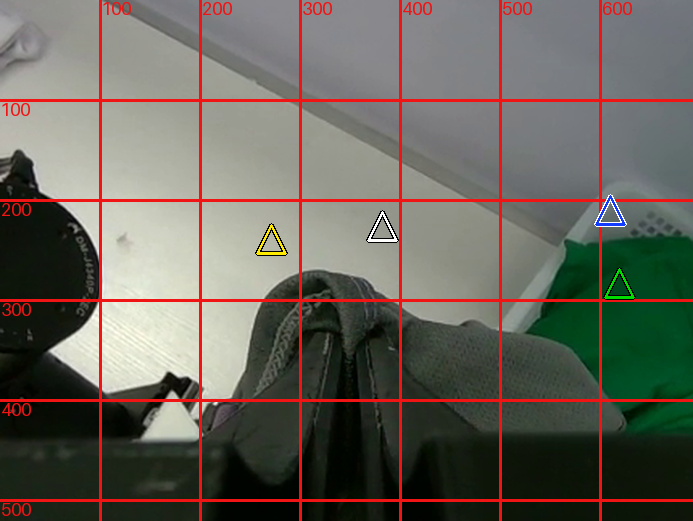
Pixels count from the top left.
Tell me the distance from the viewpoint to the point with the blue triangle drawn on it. Roughly 25.0in
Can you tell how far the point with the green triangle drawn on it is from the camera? Roughly 23.3in
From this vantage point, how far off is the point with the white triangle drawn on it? Roughly 27.5in
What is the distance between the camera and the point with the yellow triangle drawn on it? Roughly 26.4in
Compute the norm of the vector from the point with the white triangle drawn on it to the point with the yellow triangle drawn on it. Roughly 4.8in
